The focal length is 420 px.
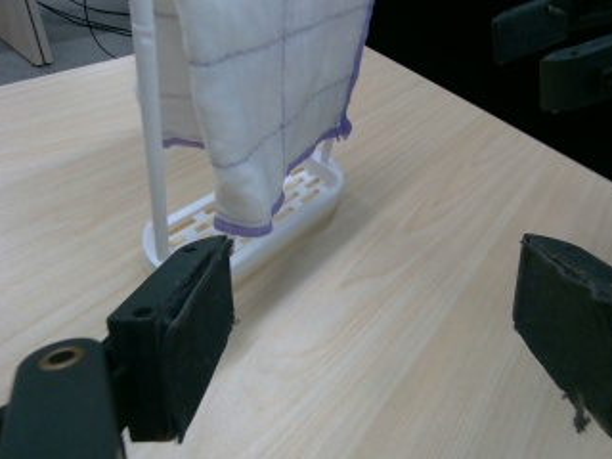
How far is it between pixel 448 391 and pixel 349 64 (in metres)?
0.214

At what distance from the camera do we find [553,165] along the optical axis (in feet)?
1.502

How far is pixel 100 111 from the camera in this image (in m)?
0.379

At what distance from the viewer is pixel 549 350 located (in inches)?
3.11

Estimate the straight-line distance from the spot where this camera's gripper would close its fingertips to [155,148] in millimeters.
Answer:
123

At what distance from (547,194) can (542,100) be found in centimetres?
29.1

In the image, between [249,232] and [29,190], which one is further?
[29,190]

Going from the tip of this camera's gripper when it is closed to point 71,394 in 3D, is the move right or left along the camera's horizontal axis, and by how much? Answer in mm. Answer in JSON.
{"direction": "left", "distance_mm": 50}

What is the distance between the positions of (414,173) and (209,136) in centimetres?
26.5

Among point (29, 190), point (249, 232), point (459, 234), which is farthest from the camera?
point (459, 234)

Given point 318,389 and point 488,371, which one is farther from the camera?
point 488,371

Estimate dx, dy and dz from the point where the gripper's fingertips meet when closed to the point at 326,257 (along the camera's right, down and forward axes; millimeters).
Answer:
(-4, 13, 197)

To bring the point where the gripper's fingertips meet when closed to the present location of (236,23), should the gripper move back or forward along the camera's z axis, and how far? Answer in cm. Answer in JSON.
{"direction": "forward", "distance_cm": 4.8}

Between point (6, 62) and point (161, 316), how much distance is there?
182.0 centimetres

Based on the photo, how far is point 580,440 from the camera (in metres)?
0.243

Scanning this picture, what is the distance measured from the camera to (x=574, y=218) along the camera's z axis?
39.6cm

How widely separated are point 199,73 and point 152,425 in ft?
0.431

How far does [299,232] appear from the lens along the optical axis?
307 millimetres

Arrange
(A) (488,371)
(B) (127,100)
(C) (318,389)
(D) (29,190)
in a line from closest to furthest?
(C) (318,389) < (A) (488,371) < (D) (29,190) < (B) (127,100)

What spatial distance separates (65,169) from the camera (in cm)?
32.5

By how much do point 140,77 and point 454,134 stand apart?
38.3 centimetres

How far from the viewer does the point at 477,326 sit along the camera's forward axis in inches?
11.38

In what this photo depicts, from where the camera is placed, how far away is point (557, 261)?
3.09 inches

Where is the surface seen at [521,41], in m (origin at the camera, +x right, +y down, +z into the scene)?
(0.115, -0.101, 0.211)

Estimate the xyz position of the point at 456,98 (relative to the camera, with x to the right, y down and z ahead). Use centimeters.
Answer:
(19.6, -17.1, 52.5)

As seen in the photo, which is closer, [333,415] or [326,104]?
[333,415]

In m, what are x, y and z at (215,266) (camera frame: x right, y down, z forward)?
(-0.019, 0.008, 0.089)
